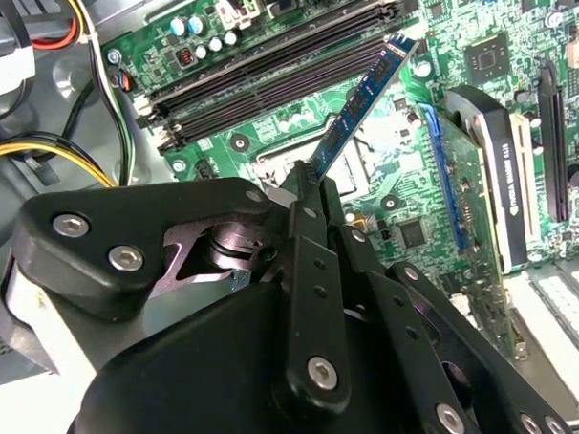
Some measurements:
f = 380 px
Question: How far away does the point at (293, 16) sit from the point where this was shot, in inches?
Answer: About 7.8 inches

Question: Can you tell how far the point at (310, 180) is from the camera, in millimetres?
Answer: About 156 millimetres

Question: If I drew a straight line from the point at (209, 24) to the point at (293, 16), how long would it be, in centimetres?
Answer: About 4.5 centimetres

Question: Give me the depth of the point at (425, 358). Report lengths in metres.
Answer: About 0.081 metres

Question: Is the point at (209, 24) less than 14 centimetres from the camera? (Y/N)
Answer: N

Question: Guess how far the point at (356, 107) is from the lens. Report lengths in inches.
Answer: About 6.2 inches

